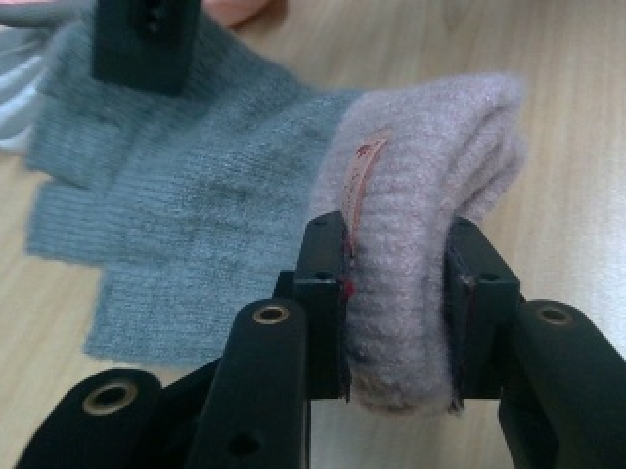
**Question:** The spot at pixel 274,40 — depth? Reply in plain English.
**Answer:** The spot at pixel 274,40 sits about 22.7 centimetres away.

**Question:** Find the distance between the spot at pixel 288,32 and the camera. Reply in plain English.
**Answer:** It's about 22.6 centimetres away.

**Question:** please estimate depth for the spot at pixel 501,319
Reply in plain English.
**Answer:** It's about 7.1 centimetres away.

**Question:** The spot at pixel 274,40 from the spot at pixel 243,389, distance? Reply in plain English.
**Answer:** The distance is about 21.2 centimetres.

